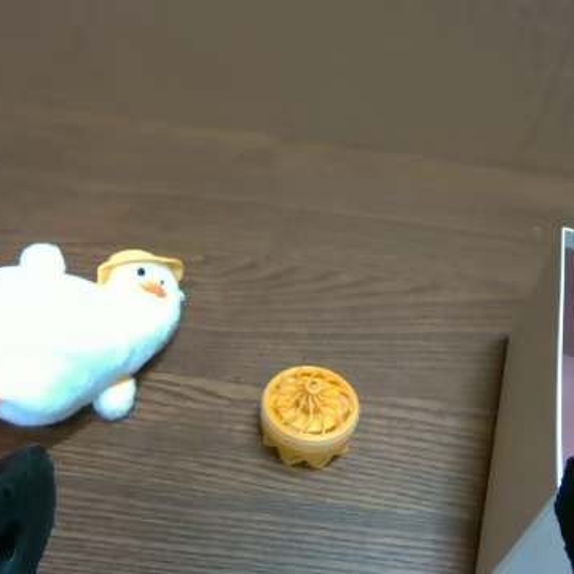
(1) If I add a logo on one half, which half keeps it off the duck, right or left? Format: JSON
Solution: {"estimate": "right"}
(2) If the robot was trying to centre the duck, did its aim overshoot to the left? Format: JSON
Solution: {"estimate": "no"}
